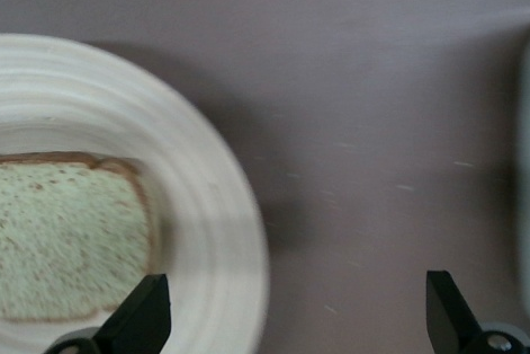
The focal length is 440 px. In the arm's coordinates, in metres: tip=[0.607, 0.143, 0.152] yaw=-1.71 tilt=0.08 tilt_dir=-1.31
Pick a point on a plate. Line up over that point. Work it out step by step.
Plate: at (39, 94)
Going straight down, the gripper lands at: (294, 185)
Offset right in the picture ~ -0.158 m
Offset up in the picture ~ 0.070 m
Picture right, in the arm's axes = (cos(yaw), sin(yaw)) = (cos(-1.71), sin(-1.71)) = (-0.139, -0.990)
Picture up, in the arm's axes = (-sin(yaw), cos(yaw)) = (0.990, -0.139)
Move = offset right * picture right + offset up * picture up = -0.158 * (-0.139, -0.990) + 0.070 * (0.990, -0.139) = (0.091, 0.147) m
Target = tip + move = (0.607, 0.143) + (0.091, 0.147) = (0.698, 0.290) m
Distance to move = sqrt(0.091**2 + 0.147**2) = 0.173 m
Lined up to begin with (within 0.02 m)? 0.173 >= 0.02, so no
